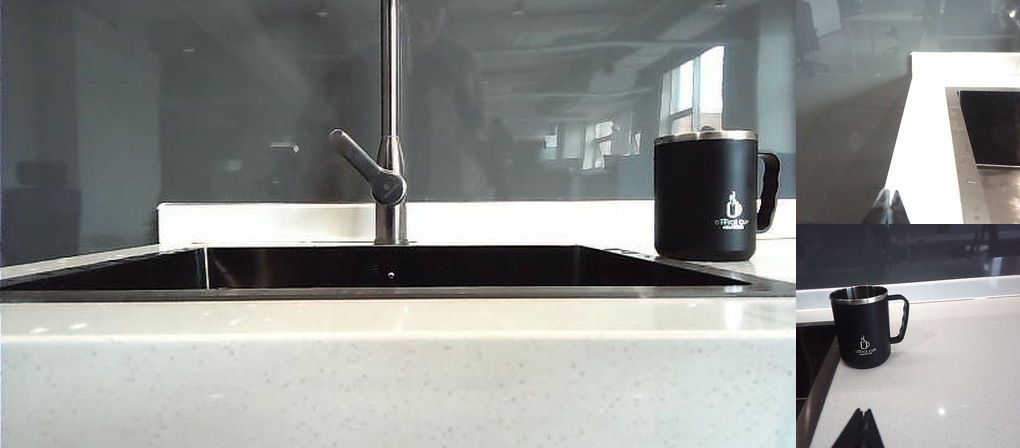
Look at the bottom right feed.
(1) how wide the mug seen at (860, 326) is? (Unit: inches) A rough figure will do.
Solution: 5 in.
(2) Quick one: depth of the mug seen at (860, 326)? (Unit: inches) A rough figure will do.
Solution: 11 in.
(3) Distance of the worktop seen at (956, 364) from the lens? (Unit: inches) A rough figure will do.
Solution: 13 in.
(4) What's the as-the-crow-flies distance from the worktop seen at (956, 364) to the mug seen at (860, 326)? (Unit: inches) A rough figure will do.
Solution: 6 in.
